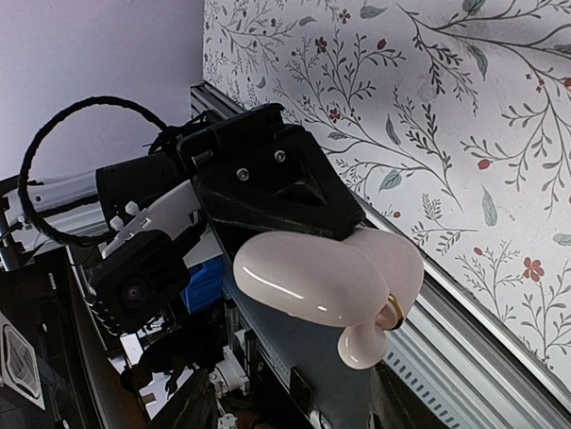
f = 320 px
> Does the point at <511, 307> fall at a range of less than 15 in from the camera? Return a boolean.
True
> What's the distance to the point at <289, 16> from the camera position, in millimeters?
331 mm
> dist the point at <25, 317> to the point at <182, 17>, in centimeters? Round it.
502 cm
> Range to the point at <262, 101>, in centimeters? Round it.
44 cm
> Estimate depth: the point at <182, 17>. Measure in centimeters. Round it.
56 cm
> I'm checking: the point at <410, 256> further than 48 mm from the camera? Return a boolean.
True
